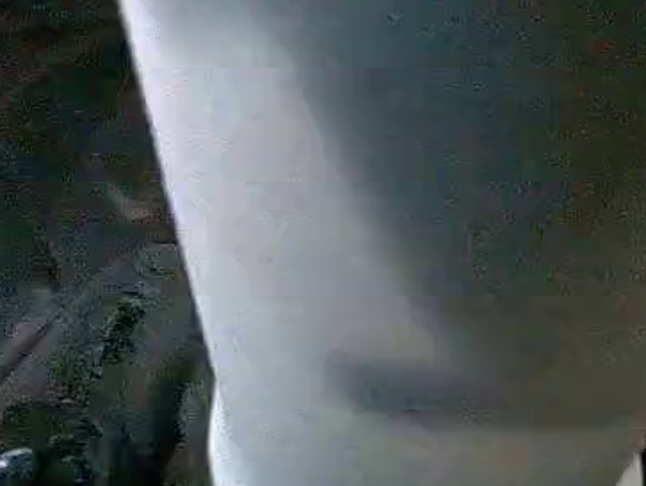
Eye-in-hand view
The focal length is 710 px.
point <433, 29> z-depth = 3.9 cm
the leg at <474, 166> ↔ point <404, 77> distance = 0.7 cm
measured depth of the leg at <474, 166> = 4.4 cm
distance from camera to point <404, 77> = 4.1 cm
